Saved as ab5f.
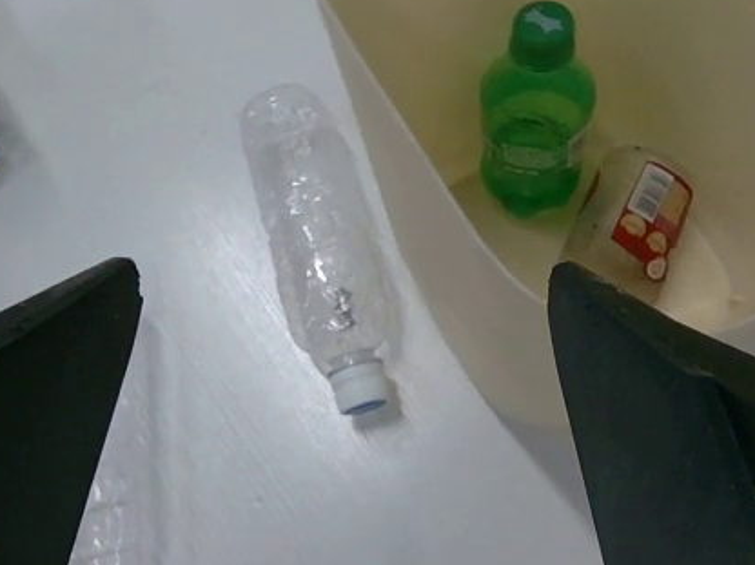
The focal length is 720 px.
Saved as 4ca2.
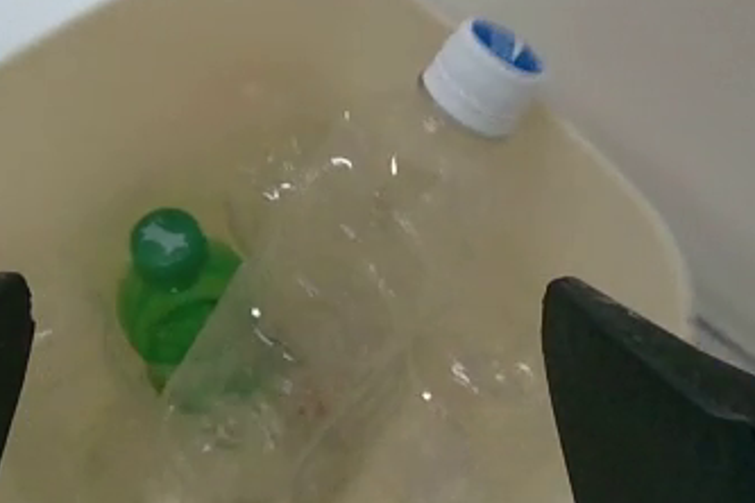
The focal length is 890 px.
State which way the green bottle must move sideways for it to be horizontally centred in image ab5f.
left
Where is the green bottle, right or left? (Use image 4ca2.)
left
